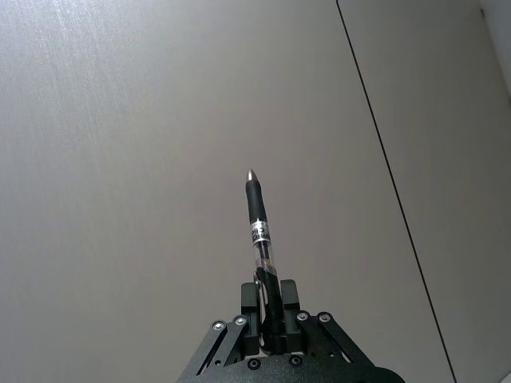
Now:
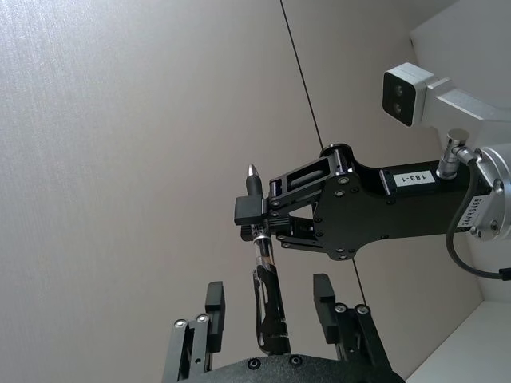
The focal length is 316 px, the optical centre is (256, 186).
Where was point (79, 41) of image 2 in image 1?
[130, 52]
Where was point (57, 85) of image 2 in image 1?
[111, 99]
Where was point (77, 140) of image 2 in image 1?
[132, 152]
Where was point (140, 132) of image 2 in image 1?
[192, 140]
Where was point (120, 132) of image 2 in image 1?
[173, 142]
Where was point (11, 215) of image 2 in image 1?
[76, 231]
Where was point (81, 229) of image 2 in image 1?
[140, 242]
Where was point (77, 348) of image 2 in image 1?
[142, 360]
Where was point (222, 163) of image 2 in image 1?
[276, 167]
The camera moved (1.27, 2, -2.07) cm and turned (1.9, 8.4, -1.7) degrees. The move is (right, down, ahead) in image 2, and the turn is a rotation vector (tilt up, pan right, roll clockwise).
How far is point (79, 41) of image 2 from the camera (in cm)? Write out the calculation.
Match in image 1: (130, 52)
Lens distortion: small
Without the rotation = (130, 52) rotated by (-1.9, -8.4, 1.7) degrees = (79, 50)
Parallax in y = 50 − 41 = 9 px, too small to triangulate
Depth by eye ≈ 35.2 cm
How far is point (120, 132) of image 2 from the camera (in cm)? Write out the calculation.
Match in image 1: (173, 142)
Lens distortion: small
Without the rotation = (173, 142) rotated by (-1.9, -8.4, 1.7) degrees = (123, 147)
Parallax in y = 147 − 132 = 15 px
Pixels from centre = 147 − 186 = -39 px
Depth = (focal length × move down − pixels from centre × move ahead) ÷ parallax = (316 × 2 − (-39) × (-2.07)) ÷ 15 = (632 − 80.73) ÷ 15 = 551.27 ÷ 15 = 36.8 cm
